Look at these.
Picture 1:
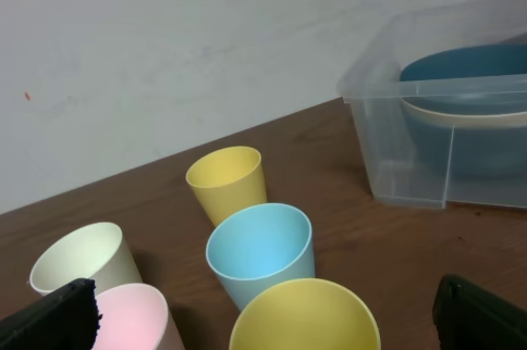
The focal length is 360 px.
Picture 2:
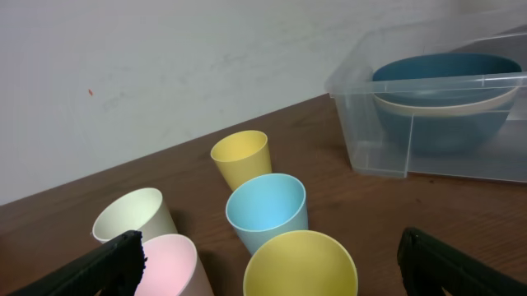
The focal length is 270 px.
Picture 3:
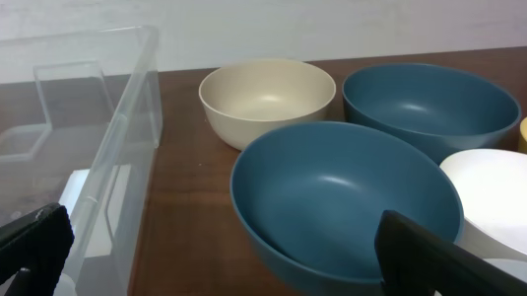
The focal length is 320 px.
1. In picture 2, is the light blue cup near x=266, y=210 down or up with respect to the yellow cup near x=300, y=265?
Up
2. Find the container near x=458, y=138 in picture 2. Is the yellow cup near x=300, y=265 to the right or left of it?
Left
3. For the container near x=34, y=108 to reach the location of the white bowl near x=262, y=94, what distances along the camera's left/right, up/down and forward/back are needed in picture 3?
323 millimetres right, 23 millimetres up and 28 millimetres forward
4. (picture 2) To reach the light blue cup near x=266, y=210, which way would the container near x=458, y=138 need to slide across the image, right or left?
Left
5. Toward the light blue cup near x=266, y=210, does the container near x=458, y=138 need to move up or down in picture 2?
Down
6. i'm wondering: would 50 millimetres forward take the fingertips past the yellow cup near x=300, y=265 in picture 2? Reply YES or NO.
NO
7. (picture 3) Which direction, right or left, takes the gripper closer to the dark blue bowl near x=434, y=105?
Right
